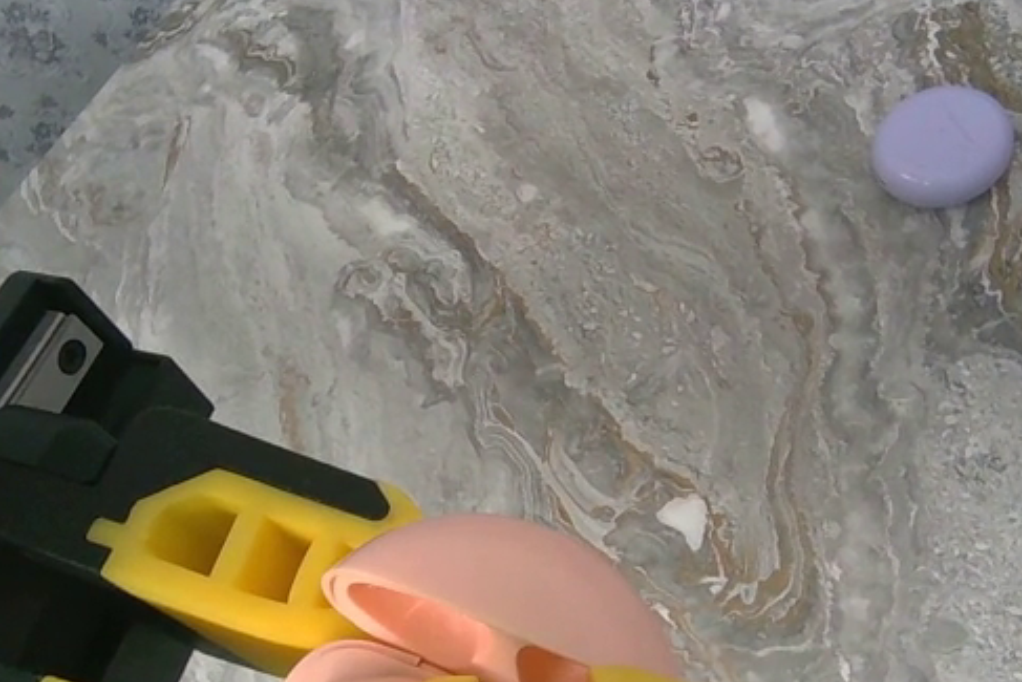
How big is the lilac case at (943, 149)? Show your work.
Actual span ≈ 4.9 cm
Edges: (943, 87), (943, 208)
Span in pixels = 208 - 87 = 121 px
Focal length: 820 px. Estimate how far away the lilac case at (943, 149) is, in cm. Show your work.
Distance from the camera = focal length * actual span / span in pixels = 820 * 4.9 / 121 = 33.2 cm
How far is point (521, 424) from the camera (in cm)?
36.2
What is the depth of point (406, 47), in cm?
47.1
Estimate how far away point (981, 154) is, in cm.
30.3
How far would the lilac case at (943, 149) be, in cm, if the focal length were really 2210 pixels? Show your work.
Distance from the camera = focal length * actual span / span in pixels = 2210 * 4.9 / 121 = 89.5 cm
